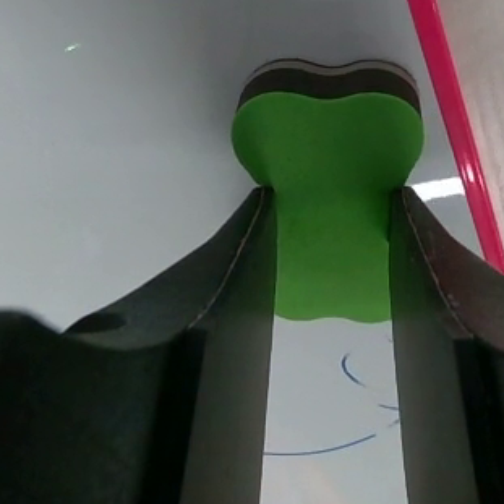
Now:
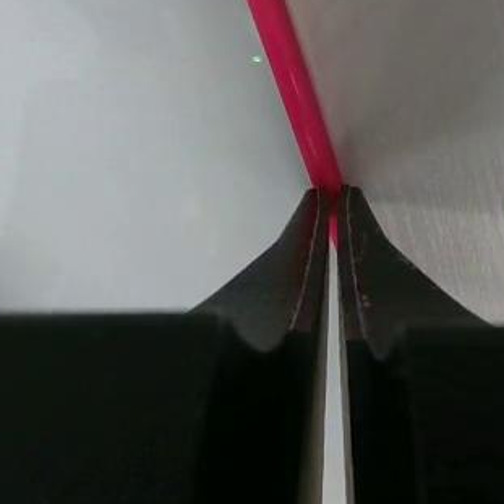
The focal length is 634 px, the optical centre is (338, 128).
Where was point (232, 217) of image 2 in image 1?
hidden
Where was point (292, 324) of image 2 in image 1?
on the gripper
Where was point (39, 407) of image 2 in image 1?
on the gripper
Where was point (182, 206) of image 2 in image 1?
hidden
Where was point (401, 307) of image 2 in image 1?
on the gripper
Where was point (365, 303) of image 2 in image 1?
on the gripper
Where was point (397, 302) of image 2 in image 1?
on the gripper
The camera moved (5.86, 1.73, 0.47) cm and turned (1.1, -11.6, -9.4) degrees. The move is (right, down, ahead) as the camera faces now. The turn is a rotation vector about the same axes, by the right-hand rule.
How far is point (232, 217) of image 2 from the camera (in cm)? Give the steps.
Match in image 1: hidden, so can't triangulate
Estimated depth ≈ 17.0 cm
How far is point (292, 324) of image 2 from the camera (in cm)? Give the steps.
Match in image 1: it moves with the camera, so can't triangulate
Estimated depth ≈ 7.3 cm
